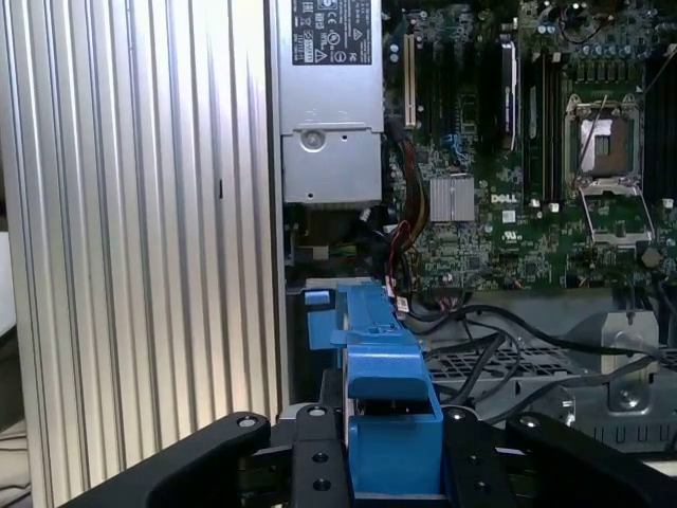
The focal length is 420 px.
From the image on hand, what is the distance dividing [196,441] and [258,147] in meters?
0.383

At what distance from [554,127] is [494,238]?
0.124 meters

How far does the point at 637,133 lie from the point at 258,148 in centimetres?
38.6

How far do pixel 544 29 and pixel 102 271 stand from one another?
510mm

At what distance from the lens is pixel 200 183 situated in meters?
0.440

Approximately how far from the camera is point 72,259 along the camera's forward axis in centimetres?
44.4

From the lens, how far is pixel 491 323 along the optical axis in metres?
0.438

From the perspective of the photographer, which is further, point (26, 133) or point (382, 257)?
point (26, 133)

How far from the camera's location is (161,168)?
1.438ft

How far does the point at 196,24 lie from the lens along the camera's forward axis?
0.428 metres

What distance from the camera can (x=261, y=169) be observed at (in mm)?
443

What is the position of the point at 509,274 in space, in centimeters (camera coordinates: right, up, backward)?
(17.6, -1.5, -42.8)

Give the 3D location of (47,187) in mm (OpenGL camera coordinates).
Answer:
(-308, 77, -440)

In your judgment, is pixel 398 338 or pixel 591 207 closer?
pixel 398 338

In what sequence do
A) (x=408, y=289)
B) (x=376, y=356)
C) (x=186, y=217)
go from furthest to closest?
1. (x=186, y=217)
2. (x=408, y=289)
3. (x=376, y=356)

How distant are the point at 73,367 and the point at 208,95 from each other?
32.6cm

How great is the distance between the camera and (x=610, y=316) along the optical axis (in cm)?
34.6

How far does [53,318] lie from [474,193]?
463 millimetres

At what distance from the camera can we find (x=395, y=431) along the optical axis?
3.84 inches

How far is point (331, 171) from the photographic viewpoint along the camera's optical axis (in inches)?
10.64

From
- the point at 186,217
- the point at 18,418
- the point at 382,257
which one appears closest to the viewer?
the point at 382,257

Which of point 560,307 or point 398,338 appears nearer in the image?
point 398,338

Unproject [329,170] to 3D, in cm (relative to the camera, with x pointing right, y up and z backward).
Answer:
(-0.5, 5.7, -27.0)
